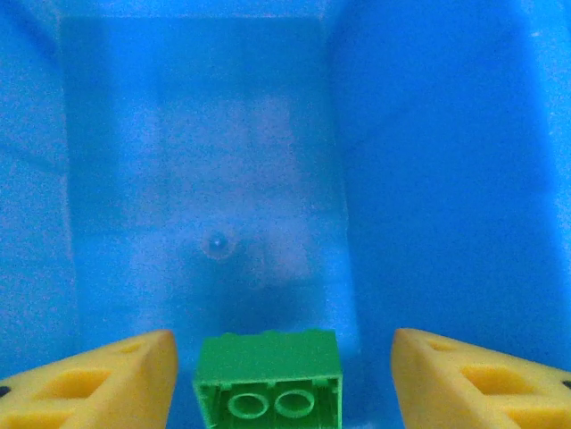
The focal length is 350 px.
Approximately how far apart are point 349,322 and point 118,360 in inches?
4.50

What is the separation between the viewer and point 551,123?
0.231 ft

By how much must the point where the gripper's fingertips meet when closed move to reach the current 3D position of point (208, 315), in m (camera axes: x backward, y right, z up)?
(-0.063, -0.033, -0.009)

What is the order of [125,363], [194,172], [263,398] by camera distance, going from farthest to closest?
[194,172] > [263,398] > [125,363]

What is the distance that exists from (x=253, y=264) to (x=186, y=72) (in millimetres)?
96

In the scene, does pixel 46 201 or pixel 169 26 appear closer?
pixel 46 201

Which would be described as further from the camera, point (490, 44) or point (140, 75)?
point (140, 75)

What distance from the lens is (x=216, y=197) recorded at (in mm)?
162

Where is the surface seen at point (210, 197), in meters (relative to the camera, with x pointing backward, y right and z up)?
(-0.162, -0.033, 0.009)

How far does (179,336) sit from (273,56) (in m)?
0.14

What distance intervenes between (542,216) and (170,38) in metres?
0.17

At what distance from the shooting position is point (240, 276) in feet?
0.53

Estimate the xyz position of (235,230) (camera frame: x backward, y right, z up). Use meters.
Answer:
(-0.162, -0.021, -0.007)

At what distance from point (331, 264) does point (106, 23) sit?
0.504ft

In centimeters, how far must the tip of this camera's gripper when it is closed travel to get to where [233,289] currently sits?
7.0

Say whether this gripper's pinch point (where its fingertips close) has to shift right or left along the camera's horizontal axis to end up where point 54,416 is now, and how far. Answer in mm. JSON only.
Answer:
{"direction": "left", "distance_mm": 38}

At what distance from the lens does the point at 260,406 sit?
9.5 cm

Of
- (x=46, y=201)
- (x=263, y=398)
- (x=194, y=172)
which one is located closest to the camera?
(x=263, y=398)

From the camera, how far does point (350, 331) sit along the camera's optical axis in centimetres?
16.3

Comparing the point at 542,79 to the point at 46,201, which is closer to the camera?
the point at 542,79

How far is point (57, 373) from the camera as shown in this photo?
68 millimetres

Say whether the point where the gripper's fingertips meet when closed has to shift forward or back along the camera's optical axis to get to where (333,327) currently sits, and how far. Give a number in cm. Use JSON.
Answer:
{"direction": "forward", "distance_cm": 6.9}

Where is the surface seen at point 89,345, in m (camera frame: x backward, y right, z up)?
(-0.148, -0.081, -0.055)

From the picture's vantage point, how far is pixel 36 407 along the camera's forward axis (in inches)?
2.25

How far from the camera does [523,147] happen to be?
73mm

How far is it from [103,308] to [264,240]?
7.6cm

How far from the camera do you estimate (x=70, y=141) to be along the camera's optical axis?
0.15m
